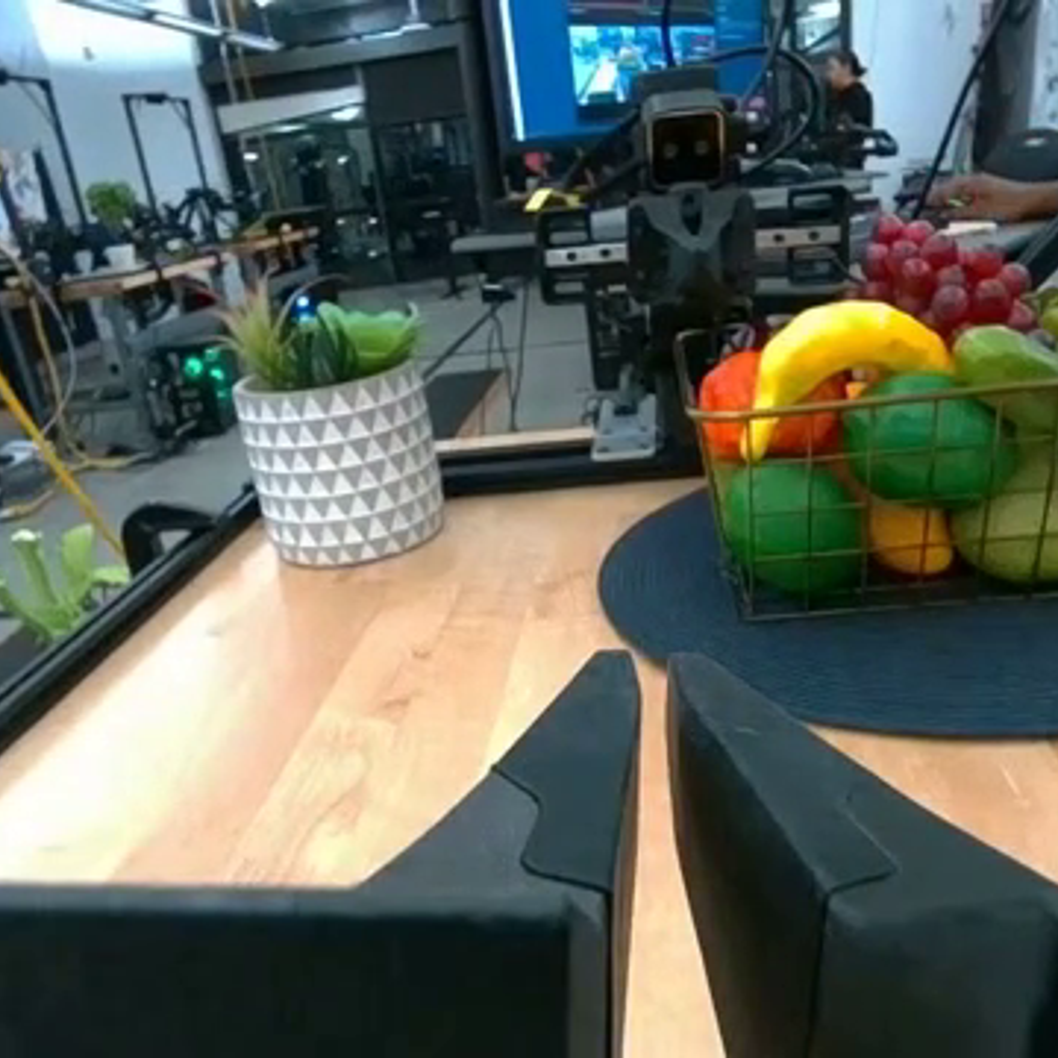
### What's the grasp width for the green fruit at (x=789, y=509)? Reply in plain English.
Measured across, the green fruit at (x=789, y=509) comes to 7.0 cm.

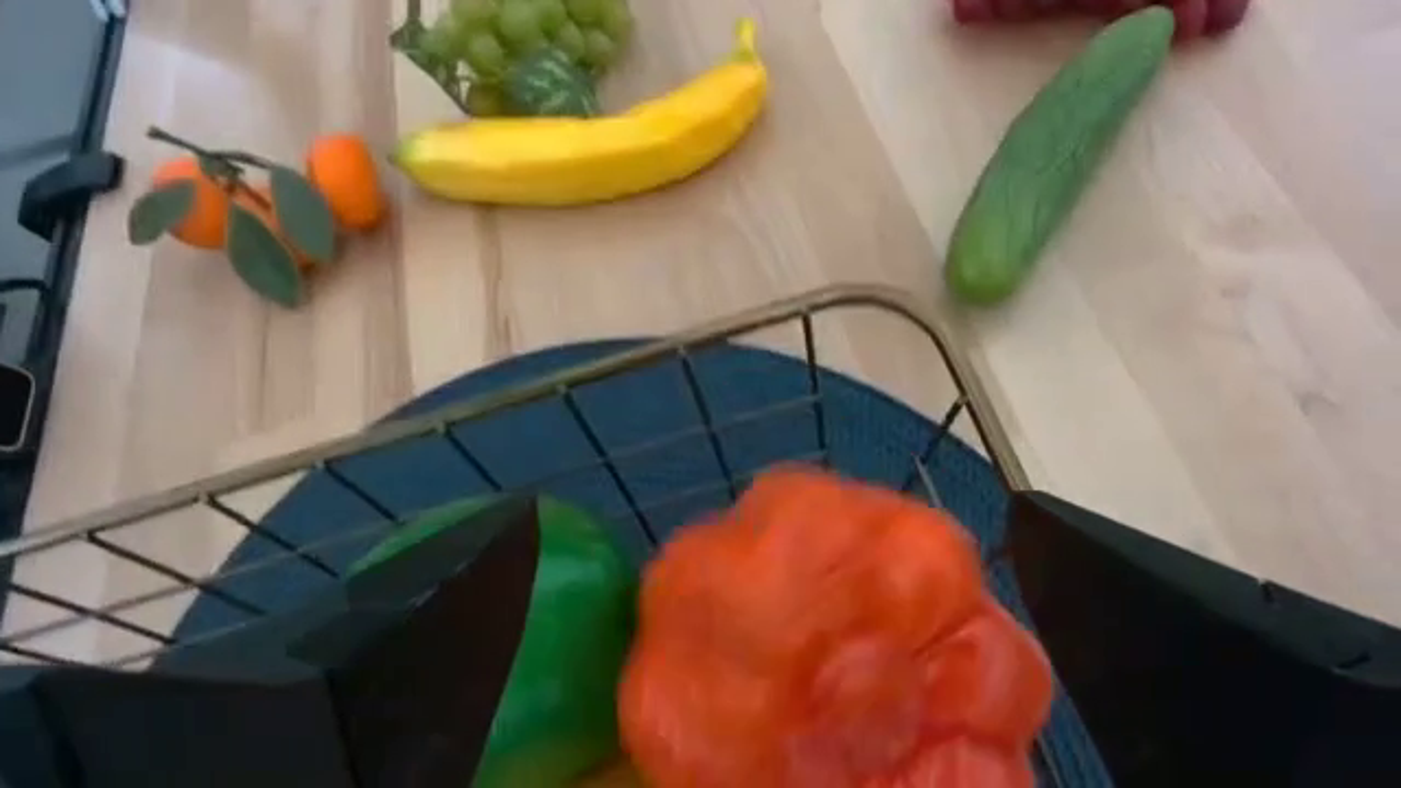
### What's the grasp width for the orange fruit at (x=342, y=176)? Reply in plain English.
Measured across, the orange fruit at (x=342, y=176) comes to 2.5 cm.

